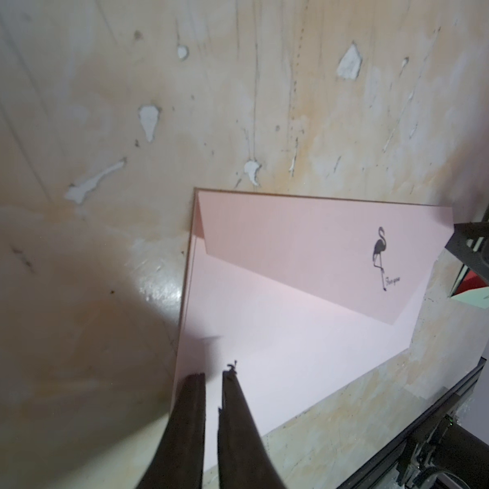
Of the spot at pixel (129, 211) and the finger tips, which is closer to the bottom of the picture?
The finger tips

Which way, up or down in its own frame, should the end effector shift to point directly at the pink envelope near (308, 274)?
Up

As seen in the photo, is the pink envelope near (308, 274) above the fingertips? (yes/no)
Yes

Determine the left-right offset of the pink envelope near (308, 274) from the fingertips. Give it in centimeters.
Right: 4.4 cm

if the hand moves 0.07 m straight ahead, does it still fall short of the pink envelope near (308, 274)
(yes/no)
No

